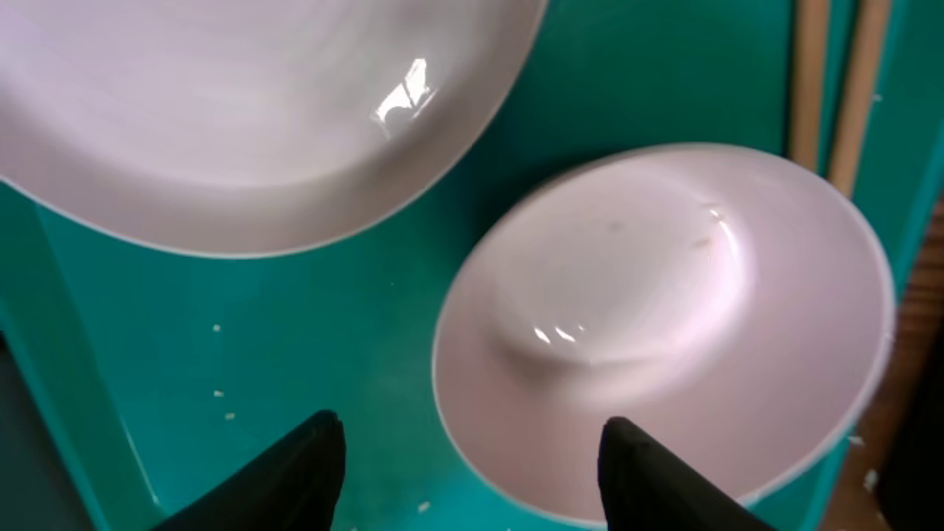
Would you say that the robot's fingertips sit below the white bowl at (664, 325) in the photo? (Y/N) Y.
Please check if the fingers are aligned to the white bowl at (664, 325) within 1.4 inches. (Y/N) N
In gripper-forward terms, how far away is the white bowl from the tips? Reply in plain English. The along-axis distance from the fingertips to the white bowl works out to 3.0 inches.
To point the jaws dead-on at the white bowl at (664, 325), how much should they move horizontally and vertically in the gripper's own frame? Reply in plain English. The sideways and vertical offset from the gripper's axis to the white bowl at (664, 325) is 2.8 inches right and 0.9 inches down.
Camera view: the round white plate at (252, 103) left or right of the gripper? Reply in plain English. To reach the round white plate, the hand has to go left.
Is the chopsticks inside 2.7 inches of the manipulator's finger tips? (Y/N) N
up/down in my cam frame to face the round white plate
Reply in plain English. In the camera picture, the jaws need to travel toward the round white plate by going up.
